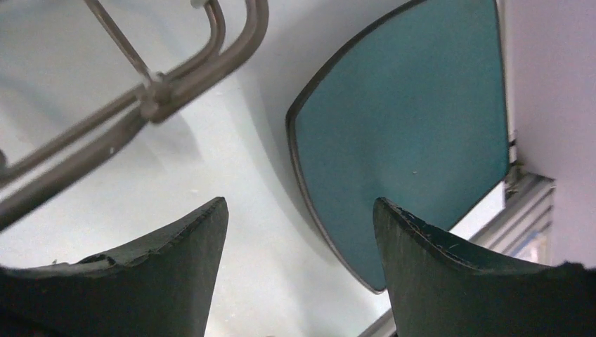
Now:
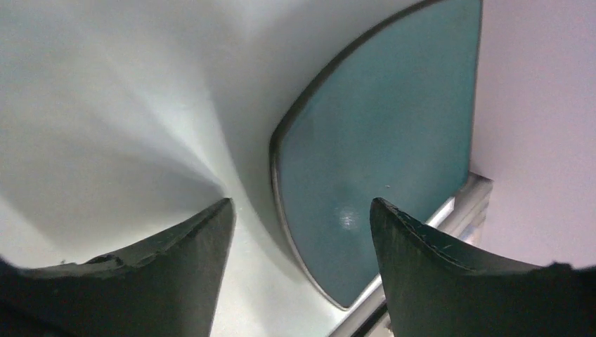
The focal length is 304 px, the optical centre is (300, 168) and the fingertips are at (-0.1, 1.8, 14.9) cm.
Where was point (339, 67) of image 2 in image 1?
[348, 57]
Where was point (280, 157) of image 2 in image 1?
[296, 140]
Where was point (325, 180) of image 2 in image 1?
[347, 167]
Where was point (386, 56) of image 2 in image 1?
[397, 46]
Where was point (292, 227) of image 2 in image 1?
[321, 216]
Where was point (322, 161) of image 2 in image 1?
[341, 148]
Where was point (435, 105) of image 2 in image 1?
[460, 93]
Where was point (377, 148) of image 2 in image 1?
[399, 136]
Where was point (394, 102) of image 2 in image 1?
[412, 89]
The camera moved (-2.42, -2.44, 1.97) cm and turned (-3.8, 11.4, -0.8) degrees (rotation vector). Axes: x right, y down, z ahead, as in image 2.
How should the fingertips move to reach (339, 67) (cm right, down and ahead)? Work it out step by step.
Same point in image 1: (348, 57)
Lens distortion: small
Corrected for the turn = (348, 57) rotated by (3.8, -11.4, 0.8) degrees = (289, 35)
Disparity in x = 289 - 339 = -50 px
Pixels from centre = 289 - 300 = -11 px
Depth = (focal length * move right - pixels from centre * move ahead) / disparity = (304 * (-2.42) - (-11) * 1.97) / (-50) = (-735.68 - (-21.67)) / (-50) = -714.01 / (-50) = 14.3 cm
Right of the camera = (x - centre x) * depth / focal length = (339 - 300) * 14.3 / 304 = 1.8 cm
Down from the camera = (y - centre y) * depth / focal length = (67 - 168) * 14.3 / 304 = -4.8 cm
From the fingertips = (right, down, depth) - fingertips = (1.8, -4.8, 14.3) - (-0.1, 1.8, 14.9) = (1.9, -6.6, -0.6) cm
Would the fingertips close on that exact spot? no
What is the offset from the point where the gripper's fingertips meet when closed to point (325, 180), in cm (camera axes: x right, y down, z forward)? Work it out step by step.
Same point in image 1: (347, 167)
Lens distortion: small
Corrected for the turn = (347, 167) rotated by (3.8, -11.4, 0.8) degrees = (286, 147)
Disparity in x = 286 - 325 = -39 px
Pixels from centre = 286 - 300 = -14 px
Depth = (focal length * move right - pixels from centre * move ahead) / disparity = (304 * (-2.42) - (-14) * 1.97) / (-39) = (-735.68 - (-27.58)) / (-39) = -708.1 / (-39) = 18.2 cm
Right of the camera = (x - centre x) * depth / focal length = (325 - 300) * 18.2 / 304 = 1.5 cm
Down from the camera = (y - centre y) * depth / focal length = (180 - 168) * 18.2 / 304 = 0.7 cm
From the fingertips = (right, down, depth) - fingertips = (1.5, 0.7, 18.2) - (-0.1, 1.8, 14.9) = (1.6, -1.1, 3.3) cm
Would the fingertips close on that exact spot? no
